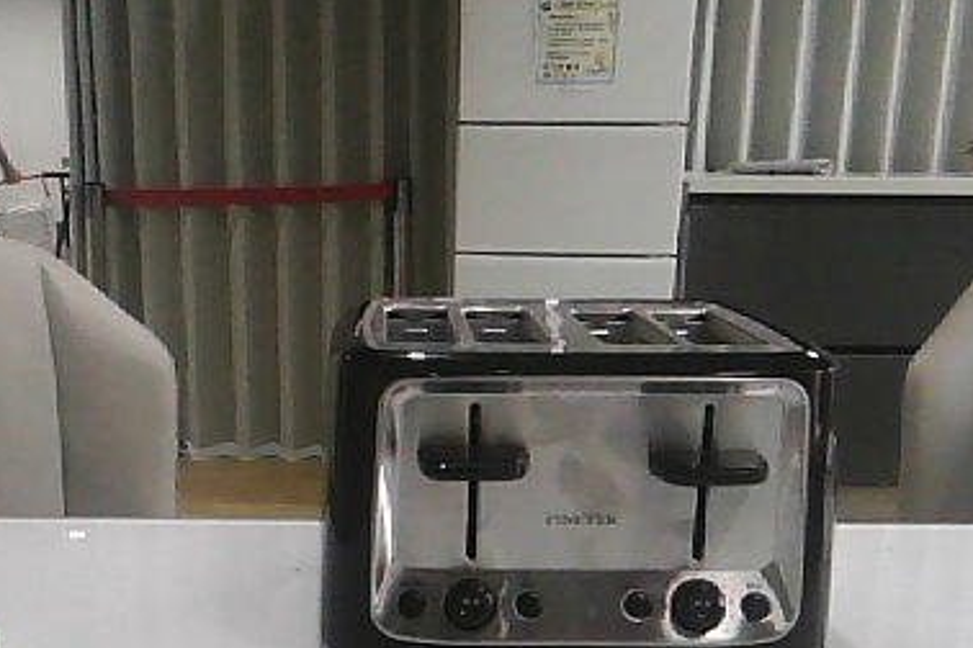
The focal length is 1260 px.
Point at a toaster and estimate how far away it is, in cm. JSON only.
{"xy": [580, 487], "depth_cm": 63.0}
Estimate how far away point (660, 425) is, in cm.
62.2
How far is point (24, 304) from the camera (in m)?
1.60
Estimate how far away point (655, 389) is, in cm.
61.6
